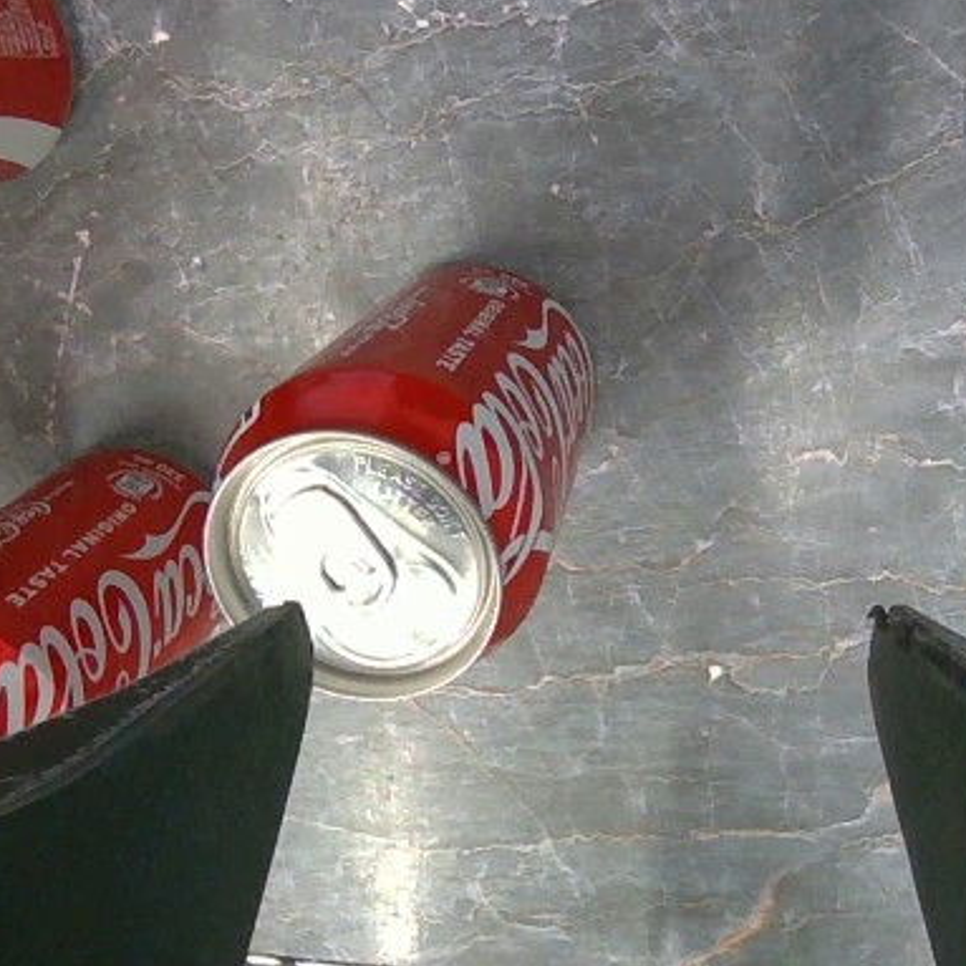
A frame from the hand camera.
- Would you say the red can located at (74, 588) is less than 300mm from the gripper's fingertips?
- Yes.
